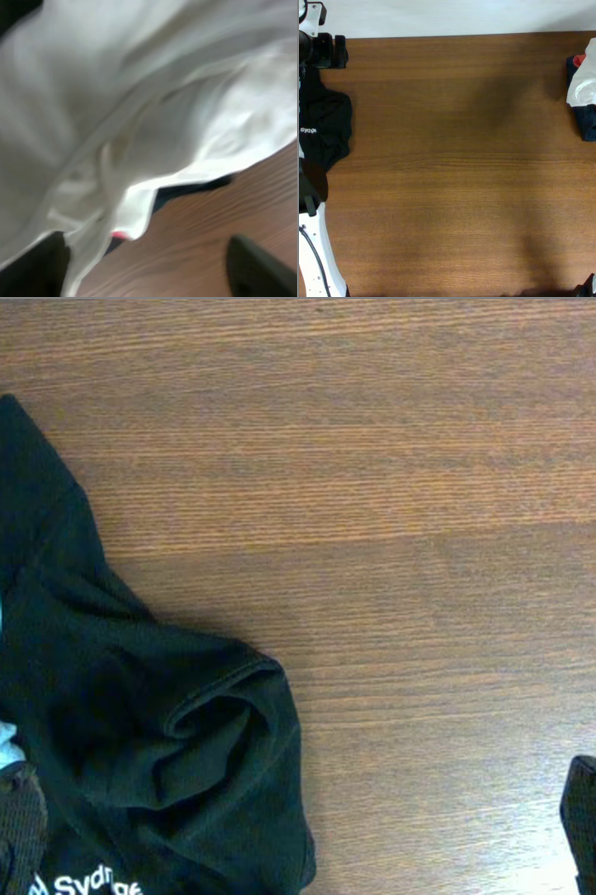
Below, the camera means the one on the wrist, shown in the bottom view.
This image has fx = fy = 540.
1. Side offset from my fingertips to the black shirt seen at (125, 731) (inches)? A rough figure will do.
4 in left
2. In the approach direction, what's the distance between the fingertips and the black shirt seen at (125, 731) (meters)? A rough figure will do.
around 0.14 m
